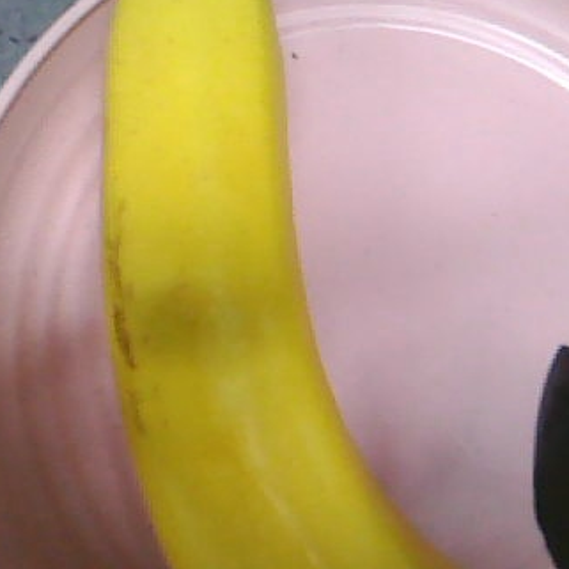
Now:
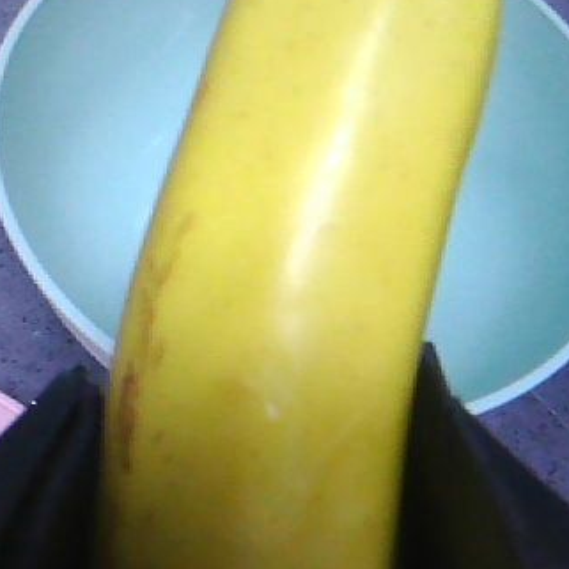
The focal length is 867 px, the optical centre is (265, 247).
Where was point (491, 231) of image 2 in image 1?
out of view
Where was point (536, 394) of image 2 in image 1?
out of view
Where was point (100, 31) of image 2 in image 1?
out of view
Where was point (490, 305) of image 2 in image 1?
out of view
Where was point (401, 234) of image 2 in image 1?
moved
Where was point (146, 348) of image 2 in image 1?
moved
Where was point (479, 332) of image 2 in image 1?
out of view
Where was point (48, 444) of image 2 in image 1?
on the gripper
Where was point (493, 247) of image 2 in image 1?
out of view
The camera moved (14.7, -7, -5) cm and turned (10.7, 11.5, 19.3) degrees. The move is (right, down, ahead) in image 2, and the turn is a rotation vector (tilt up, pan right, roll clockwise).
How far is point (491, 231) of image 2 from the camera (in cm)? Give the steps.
Match in image 1: out of view, so can't triangulate
Depth ≈ 30.8 cm
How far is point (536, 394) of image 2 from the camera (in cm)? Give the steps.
Match in image 1: out of view, so can't triangulate
Depth ≈ 33.3 cm
